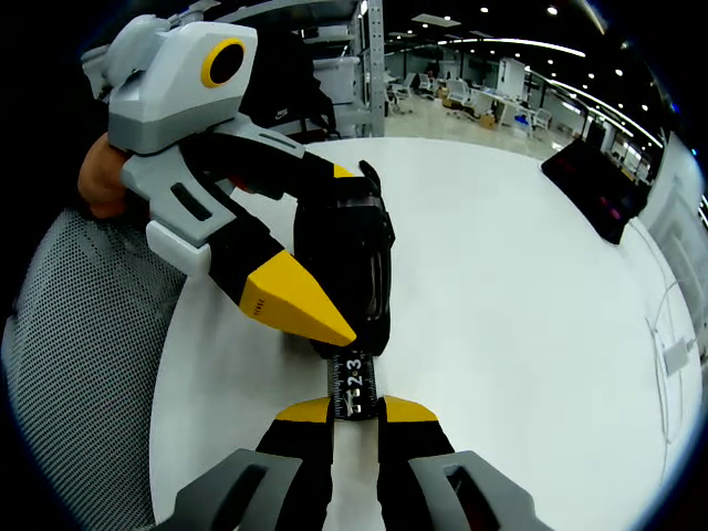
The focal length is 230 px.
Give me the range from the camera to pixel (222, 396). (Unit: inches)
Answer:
about 4.9 inches
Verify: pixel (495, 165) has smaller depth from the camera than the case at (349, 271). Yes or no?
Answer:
no
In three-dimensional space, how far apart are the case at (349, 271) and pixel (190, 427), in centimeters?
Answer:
about 15.3 centimeters
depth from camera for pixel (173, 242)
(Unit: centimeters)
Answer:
about 6.9 centimeters
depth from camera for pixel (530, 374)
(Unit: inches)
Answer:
about 4.7 inches
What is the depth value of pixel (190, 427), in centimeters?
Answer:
about 10.8 centimeters
